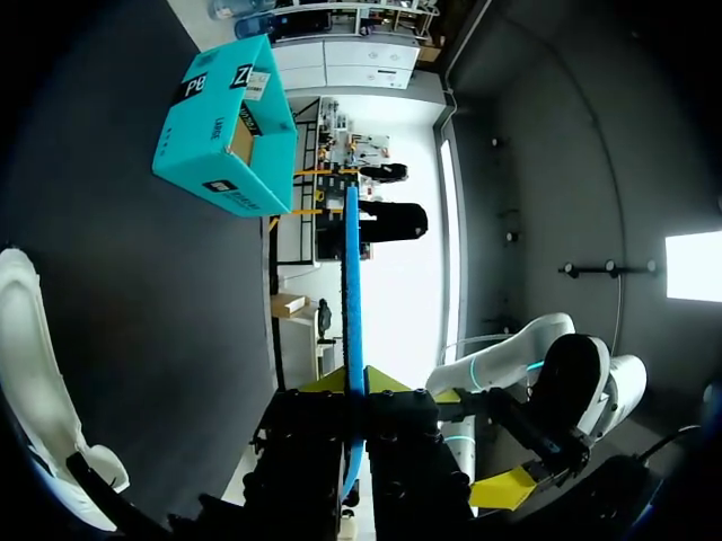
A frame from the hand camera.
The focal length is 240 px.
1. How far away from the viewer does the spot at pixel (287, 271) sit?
Roughly 3.14 metres.
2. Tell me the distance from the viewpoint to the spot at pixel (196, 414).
Close to 0.34 metres.
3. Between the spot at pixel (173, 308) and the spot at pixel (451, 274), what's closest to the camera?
The spot at pixel (173, 308), it seems.
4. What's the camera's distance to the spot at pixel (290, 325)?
Somewhere near 3.20 metres.
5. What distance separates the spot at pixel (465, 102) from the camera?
About 2.75 metres.
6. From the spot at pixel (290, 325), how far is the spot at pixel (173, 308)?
Approximately 3.01 metres.
